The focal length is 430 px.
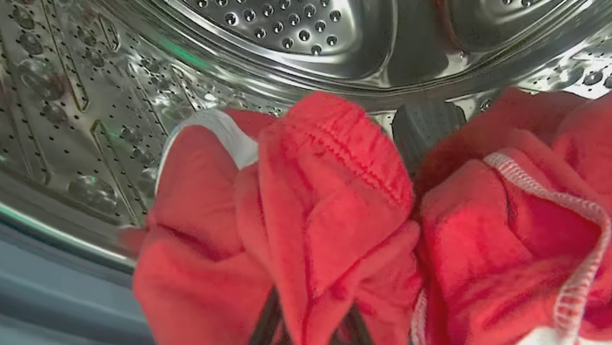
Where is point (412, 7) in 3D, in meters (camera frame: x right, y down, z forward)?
(0.085, -0.131, 0.345)

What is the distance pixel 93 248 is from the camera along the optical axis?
14.3 centimetres

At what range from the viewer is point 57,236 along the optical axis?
138 millimetres

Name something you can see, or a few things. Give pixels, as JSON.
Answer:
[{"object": "clothes", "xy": [324, 217]}]

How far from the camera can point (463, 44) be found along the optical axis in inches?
13.91

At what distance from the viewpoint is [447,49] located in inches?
14.08

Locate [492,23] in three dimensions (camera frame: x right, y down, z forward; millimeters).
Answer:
(148, -118, 339)

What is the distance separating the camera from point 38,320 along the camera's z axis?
0.120m

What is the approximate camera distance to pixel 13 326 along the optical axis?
0.379 feet

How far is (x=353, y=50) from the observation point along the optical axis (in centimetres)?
37.5

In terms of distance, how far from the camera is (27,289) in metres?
0.122

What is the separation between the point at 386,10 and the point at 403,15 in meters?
0.015
